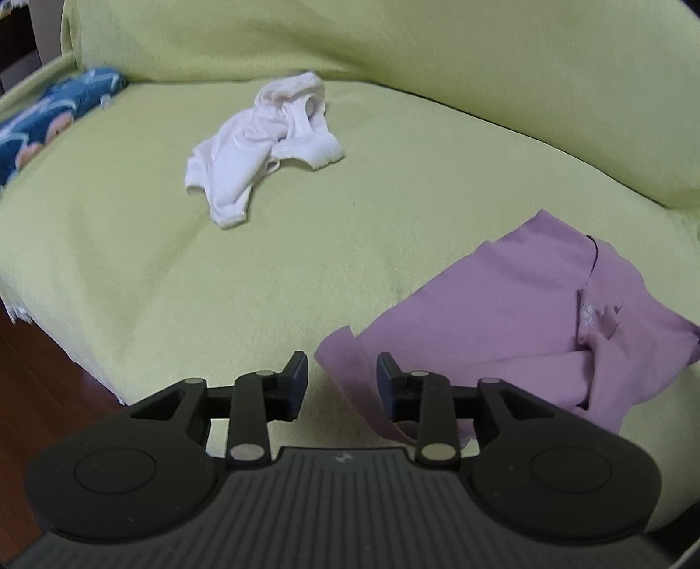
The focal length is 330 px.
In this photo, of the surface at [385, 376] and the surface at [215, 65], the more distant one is the surface at [215, 65].
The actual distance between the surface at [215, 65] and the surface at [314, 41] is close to 0.228 m.
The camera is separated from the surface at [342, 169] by 0.367 m.
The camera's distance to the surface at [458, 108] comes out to 0.518 m.
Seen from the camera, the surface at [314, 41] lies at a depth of 0.496 m.
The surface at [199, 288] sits 0.267 m from the camera.
